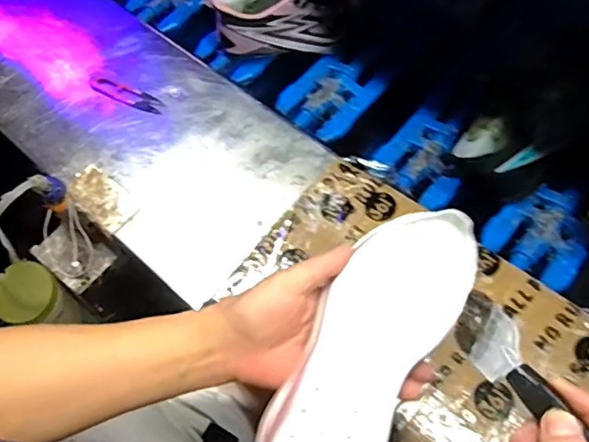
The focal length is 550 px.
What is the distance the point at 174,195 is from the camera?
0.607 m

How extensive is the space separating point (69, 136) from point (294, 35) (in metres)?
0.306

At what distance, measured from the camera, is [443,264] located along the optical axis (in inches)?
17.77

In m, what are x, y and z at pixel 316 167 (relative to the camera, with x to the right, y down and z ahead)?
(0.020, -0.062, 0.635)

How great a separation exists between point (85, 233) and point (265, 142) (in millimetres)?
233

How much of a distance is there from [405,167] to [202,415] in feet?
1.169

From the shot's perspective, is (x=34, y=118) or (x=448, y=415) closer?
(x=448, y=415)

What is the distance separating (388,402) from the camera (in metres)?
0.431

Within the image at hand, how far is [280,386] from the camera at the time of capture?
17.07 inches

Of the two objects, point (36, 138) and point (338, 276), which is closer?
point (338, 276)

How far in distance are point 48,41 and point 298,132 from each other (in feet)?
1.177

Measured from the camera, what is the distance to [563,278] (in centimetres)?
64.3

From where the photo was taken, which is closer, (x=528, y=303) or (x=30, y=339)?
(x=30, y=339)

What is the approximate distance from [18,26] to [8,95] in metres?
0.114

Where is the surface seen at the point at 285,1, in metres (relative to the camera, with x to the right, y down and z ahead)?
(-0.014, -0.264, 0.661)

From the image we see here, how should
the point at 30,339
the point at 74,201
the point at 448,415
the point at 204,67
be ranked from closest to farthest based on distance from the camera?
the point at 30,339 → the point at 448,415 → the point at 74,201 → the point at 204,67

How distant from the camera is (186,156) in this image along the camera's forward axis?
0.623 metres

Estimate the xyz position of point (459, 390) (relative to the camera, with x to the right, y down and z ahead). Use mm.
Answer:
(139, 150, 543)

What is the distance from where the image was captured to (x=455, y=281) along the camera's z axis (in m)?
0.450

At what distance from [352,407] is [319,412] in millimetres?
25

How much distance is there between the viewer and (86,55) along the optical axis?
673 millimetres

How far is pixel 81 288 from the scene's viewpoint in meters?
0.611

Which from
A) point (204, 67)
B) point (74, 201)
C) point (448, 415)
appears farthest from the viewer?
point (204, 67)
